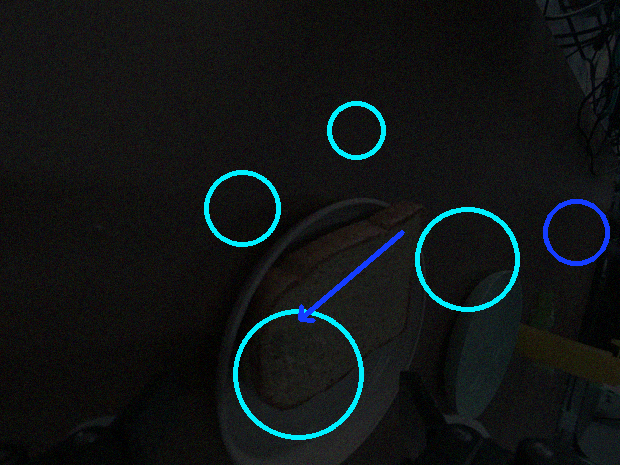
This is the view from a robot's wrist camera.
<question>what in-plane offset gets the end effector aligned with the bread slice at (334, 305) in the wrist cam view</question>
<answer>0.023 meters to the right, then 0.015 meters up.</answer>
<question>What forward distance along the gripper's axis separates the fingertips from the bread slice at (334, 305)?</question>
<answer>~0.065 meters.</answer>
